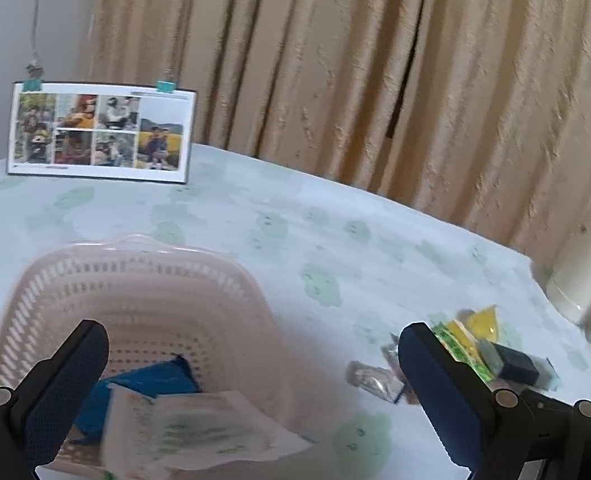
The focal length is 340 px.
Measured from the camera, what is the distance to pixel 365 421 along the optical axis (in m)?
0.242

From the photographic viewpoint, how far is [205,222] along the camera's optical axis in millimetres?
423

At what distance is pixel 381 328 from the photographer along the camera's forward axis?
1.135ft

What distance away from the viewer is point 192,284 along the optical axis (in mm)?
249

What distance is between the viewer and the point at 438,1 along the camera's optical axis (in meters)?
0.741

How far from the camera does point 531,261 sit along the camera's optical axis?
58.3 centimetres

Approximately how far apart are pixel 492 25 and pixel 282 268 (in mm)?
977

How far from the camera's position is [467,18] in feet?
2.221

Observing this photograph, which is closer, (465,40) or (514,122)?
(465,40)

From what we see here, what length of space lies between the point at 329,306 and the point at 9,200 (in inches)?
16.57

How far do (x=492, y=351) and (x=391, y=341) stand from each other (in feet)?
0.418

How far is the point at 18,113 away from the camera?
35.7cm

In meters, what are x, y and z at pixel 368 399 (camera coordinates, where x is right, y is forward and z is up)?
(0.063, 0.261, -0.132)

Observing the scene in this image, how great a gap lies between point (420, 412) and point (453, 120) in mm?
792

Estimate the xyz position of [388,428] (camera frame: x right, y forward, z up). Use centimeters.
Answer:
(7.8, 23.9, -15.0)

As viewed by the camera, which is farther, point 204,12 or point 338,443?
point 204,12

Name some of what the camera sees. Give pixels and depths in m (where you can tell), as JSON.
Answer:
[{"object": "pink slotted basket", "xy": [139, 286], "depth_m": 0.238}, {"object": "blue packet", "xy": [145, 389], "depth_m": 0.187}, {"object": "blurred white-and-green packet", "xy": [195, 437]}, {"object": "photo card", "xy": [100, 135], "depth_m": 0.424}]

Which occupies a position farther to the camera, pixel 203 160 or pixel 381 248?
pixel 203 160
